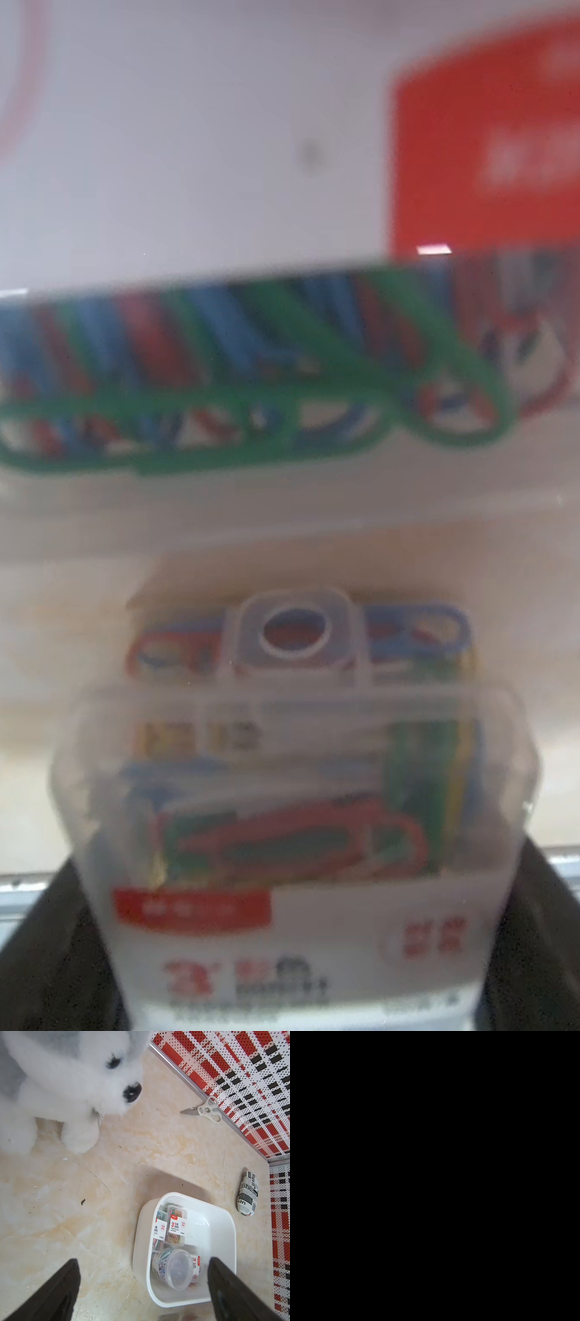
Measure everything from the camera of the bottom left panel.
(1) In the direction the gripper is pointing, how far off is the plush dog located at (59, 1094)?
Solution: 7.7 cm
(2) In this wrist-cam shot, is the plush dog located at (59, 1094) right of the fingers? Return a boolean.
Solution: false
